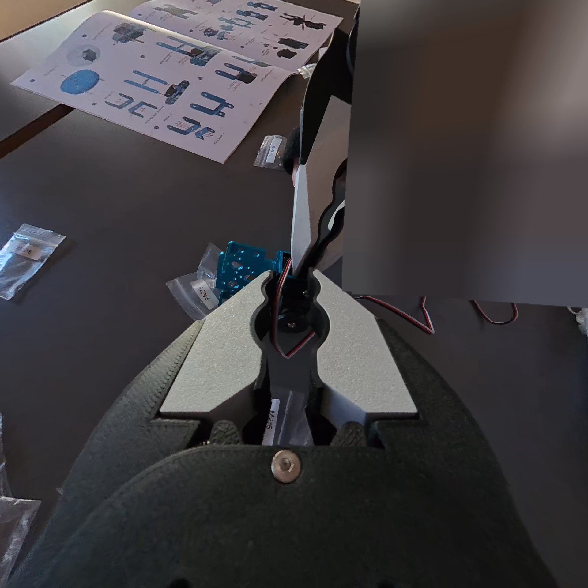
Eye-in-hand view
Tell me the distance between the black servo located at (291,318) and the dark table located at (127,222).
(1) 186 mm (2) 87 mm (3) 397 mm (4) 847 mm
(1) 186 mm
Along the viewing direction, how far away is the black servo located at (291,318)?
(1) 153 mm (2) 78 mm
(1) 153 mm
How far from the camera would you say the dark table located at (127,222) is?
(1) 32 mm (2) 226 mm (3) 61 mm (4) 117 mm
(2) 226 mm
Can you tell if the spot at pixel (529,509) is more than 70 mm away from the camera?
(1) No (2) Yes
(2) Yes
